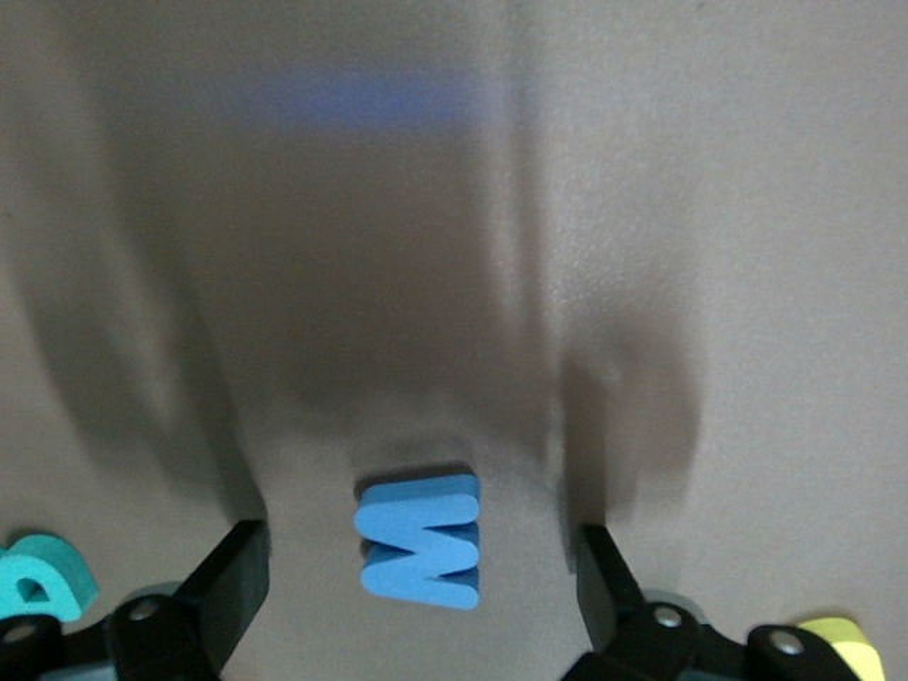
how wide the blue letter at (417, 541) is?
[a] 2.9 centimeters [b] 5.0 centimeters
a

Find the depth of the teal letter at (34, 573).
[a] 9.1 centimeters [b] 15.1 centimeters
b

